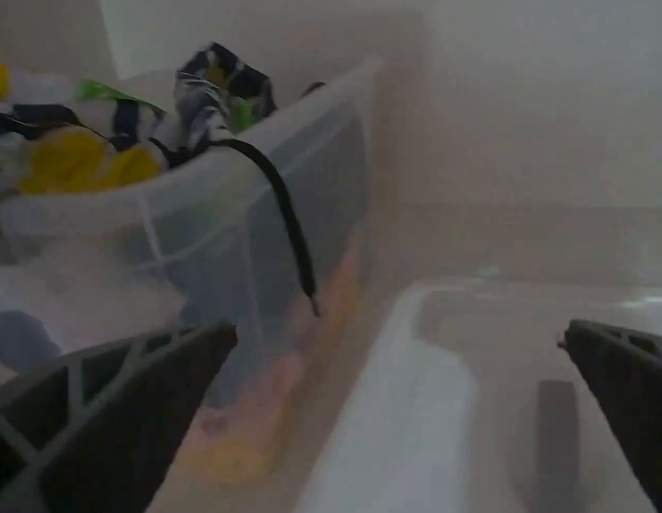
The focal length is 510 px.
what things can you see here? a clear plastic bin of fabric, a white container, gripper fingers
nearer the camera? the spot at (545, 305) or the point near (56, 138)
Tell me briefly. The nearer one is the point near (56, 138).
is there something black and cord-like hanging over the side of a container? yes, a black strap or cord
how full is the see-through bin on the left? it's full, with fabric piled up to the rim and poking out the top.
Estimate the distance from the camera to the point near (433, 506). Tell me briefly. Maybe 30.4cm.
